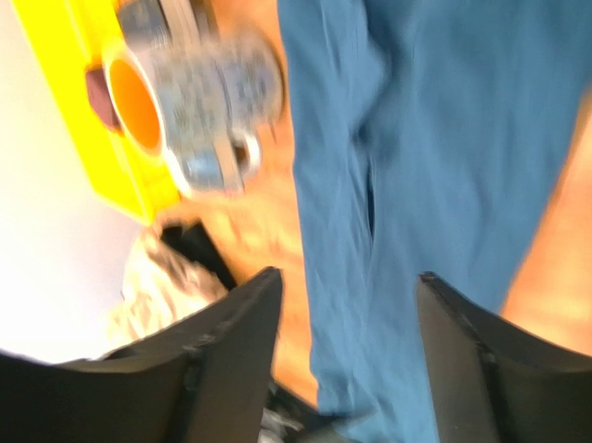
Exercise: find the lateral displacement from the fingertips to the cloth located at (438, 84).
Right: 2.2 inches
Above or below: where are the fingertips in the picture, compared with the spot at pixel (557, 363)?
Above
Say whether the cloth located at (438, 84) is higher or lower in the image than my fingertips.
Higher
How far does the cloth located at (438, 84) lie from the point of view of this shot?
10.3 inches
